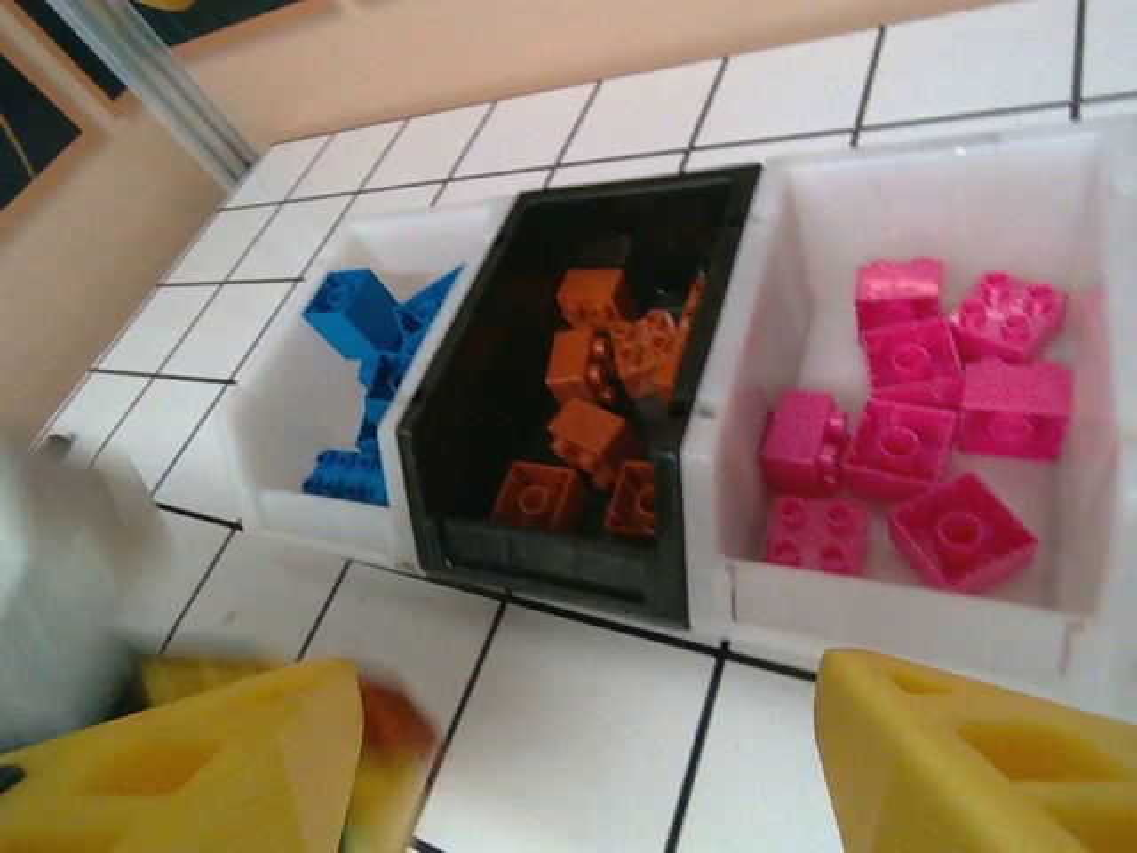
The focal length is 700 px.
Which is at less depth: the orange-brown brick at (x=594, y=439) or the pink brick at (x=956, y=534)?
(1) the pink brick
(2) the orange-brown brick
1
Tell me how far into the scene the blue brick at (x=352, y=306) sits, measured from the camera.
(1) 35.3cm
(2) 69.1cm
1
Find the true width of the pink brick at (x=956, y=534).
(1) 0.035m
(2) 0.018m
1
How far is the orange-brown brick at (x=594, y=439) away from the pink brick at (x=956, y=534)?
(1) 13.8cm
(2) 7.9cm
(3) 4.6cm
1
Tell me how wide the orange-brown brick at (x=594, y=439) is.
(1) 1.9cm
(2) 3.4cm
2
